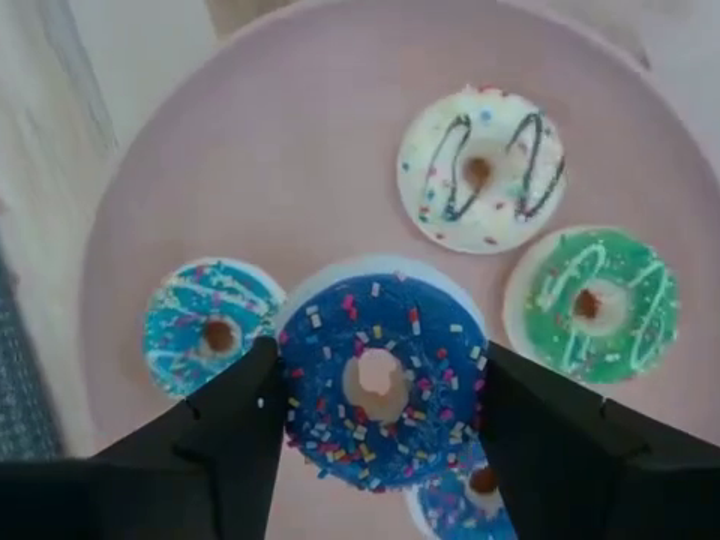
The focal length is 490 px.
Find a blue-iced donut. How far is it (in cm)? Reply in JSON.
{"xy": [380, 302], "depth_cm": 8.8}
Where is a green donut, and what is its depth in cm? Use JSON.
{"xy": [600, 315], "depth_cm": 14.1}
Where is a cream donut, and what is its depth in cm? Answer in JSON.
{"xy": [483, 179], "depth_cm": 14.1}
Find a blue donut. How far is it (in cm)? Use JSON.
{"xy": [450, 518], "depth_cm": 14.4}
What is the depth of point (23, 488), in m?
0.035
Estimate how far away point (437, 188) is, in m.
0.141
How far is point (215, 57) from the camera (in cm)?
13.9
